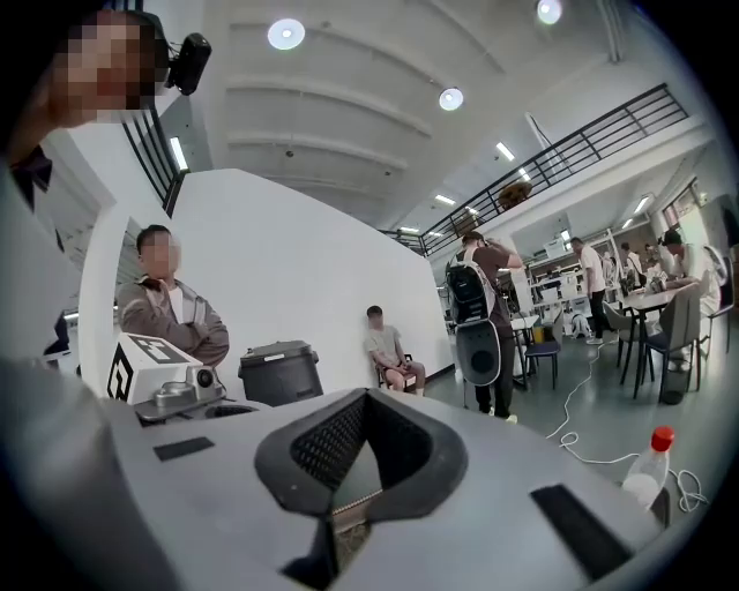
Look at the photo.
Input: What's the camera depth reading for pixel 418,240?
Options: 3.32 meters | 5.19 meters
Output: 5.19 meters
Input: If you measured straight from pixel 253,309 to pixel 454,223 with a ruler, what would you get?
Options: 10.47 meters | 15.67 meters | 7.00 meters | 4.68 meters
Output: 4.68 meters
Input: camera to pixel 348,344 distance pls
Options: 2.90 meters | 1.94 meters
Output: 1.94 meters
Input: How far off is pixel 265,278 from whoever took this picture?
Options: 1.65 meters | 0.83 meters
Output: 1.65 meters
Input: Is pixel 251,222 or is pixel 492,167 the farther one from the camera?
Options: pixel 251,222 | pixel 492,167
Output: pixel 492,167
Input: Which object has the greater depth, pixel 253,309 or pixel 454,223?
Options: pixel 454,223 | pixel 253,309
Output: pixel 454,223
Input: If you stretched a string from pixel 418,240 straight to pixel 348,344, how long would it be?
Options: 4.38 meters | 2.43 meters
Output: 4.38 meters
